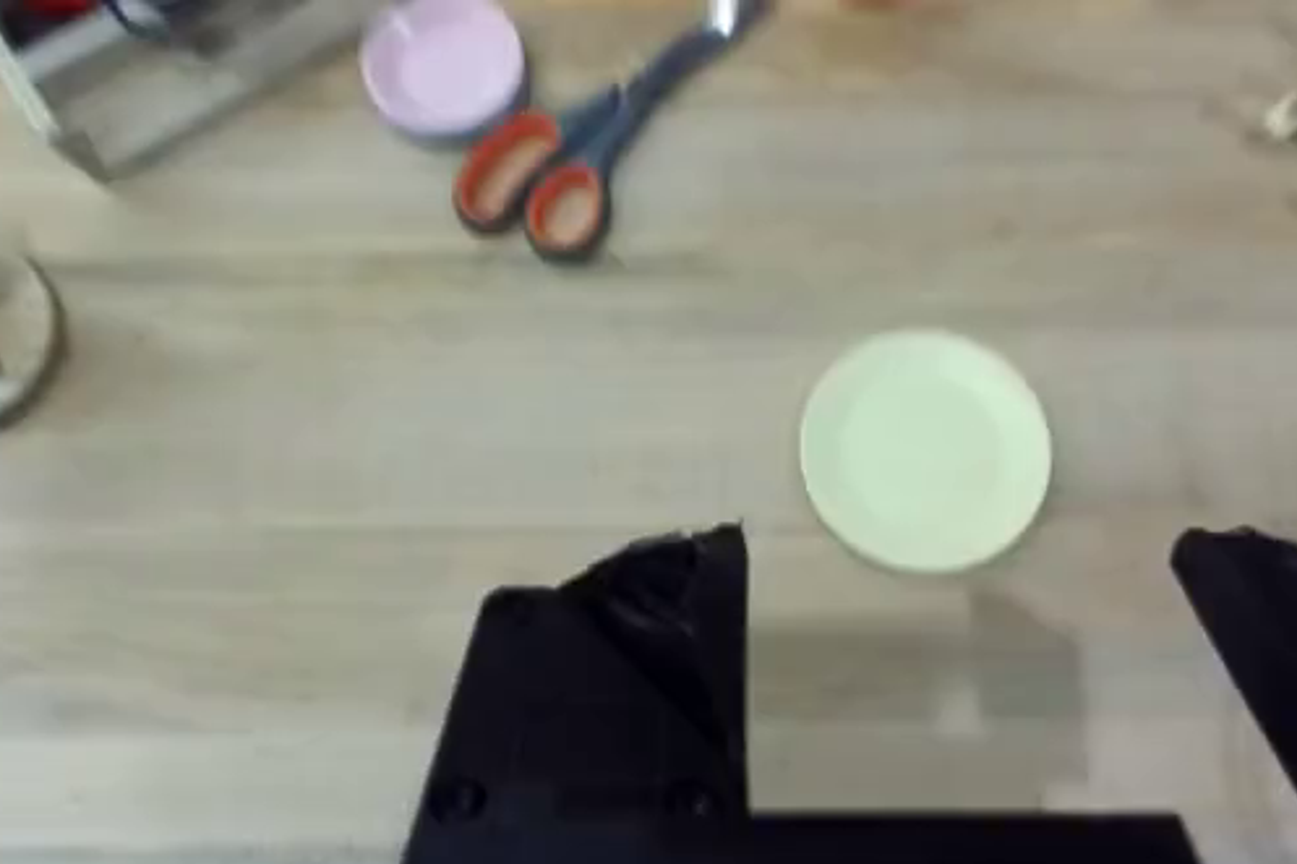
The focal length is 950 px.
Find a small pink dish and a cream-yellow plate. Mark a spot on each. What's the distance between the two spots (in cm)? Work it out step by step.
Small pink dish: pixel (444, 66), depth: about 48.2 cm
Cream-yellow plate: pixel (930, 452), depth: about 44.2 cm
Difference in the image plane: about 30.9 cm
Depth difference = 48.2 - 44.2 = 4.0 cm
Distance = sqrt(difference in the image plane^2 + depth difference^2) = sqrt(30.9^2 + 4.0^2) = 31.2 cm
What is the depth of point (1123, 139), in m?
0.48
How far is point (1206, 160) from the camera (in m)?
0.48
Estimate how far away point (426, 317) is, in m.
0.46
